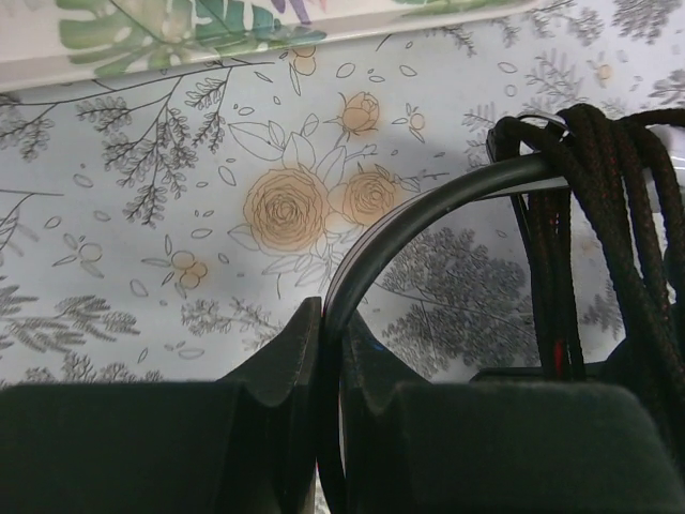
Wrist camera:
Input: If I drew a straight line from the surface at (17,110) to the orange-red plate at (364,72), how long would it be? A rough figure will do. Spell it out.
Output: Not in view
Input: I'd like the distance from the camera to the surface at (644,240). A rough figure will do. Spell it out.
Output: One hundred three millimetres
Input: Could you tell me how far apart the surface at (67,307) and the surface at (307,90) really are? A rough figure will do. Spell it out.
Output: One hundred thirty-nine millimetres
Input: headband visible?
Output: Yes
